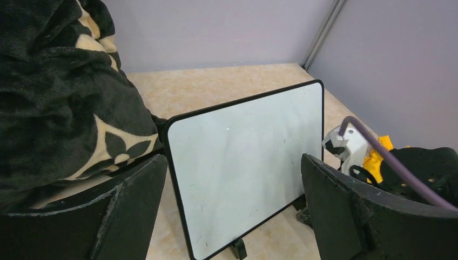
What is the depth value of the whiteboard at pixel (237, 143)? roughly 12.6 inches
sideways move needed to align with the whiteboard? right: 0.3 inches
